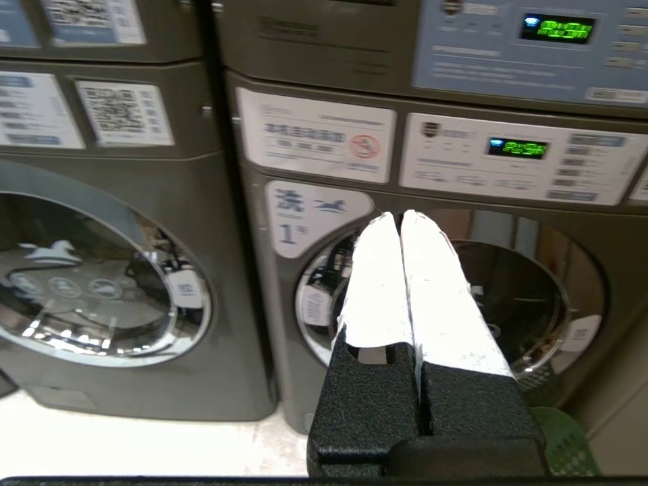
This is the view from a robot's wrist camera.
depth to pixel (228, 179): 68.1 cm
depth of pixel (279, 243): 68.4 cm
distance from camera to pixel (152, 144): 61.5 cm
